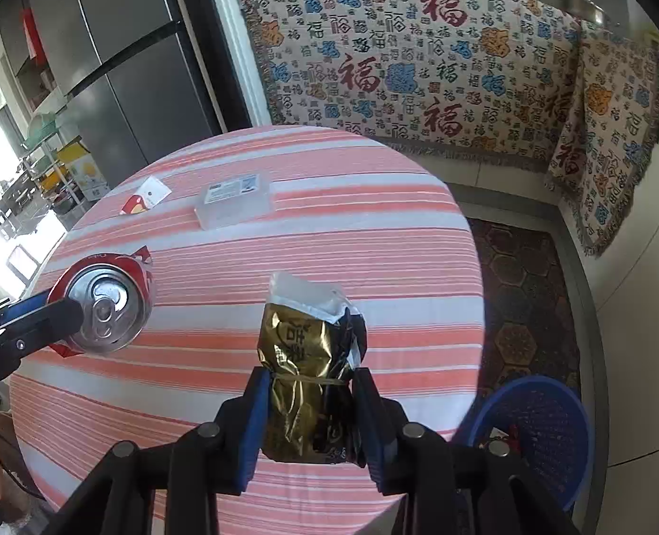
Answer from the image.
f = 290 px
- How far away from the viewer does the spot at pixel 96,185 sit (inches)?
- 50.6 in
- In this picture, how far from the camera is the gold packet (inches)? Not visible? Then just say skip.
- 3.8 in
